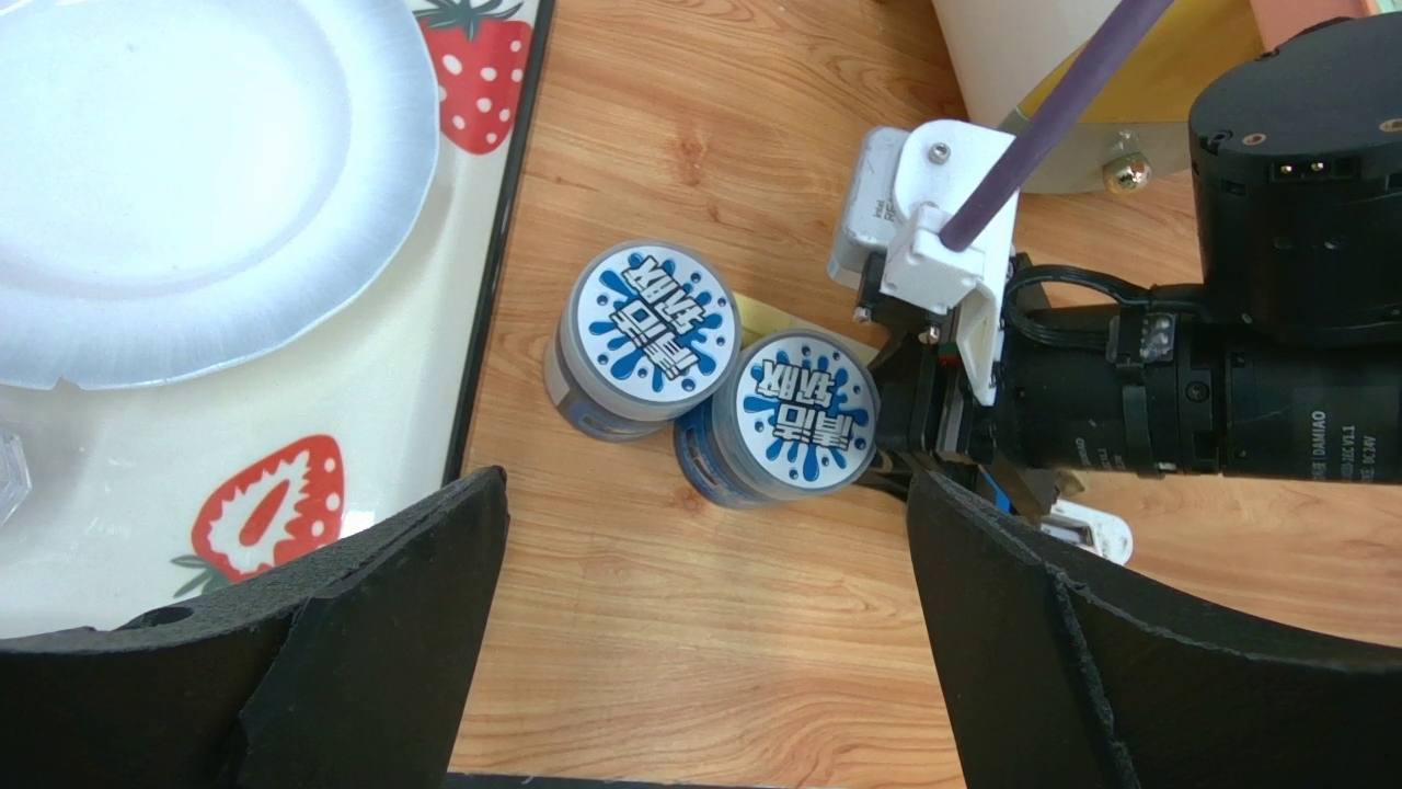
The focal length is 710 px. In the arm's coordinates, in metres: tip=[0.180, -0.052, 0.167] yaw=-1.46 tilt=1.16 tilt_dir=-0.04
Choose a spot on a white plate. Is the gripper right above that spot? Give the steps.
White plate: pixel (221, 124)
Where the gripper would land: (575, 539)
Error right in the picture ≈ -0.149 m
Error up in the picture ≈ 0.150 m
Picture right, in the arm's axes = (cos(yaw), sin(yaw)) = (cos(-1.46), sin(-1.46)) = (0.111, -0.994)
Picture up, in the arm's axes = (-sin(yaw), cos(yaw)) = (0.994, 0.111)
Move = error right × picture right + error up × picture up = -0.149 × (0.111, -0.994) + 0.150 × (0.994, 0.111) = (0.133, 0.165) m
New position = tip + move = (0.180, -0.052) + (0.133, 0.165) = (0.313, 0.113) m
Distance to move = √(0.133² + 0.165²) = 0.212 m
Lined up (within 0.02 m)? 0.212 ≥ 0.02, so no
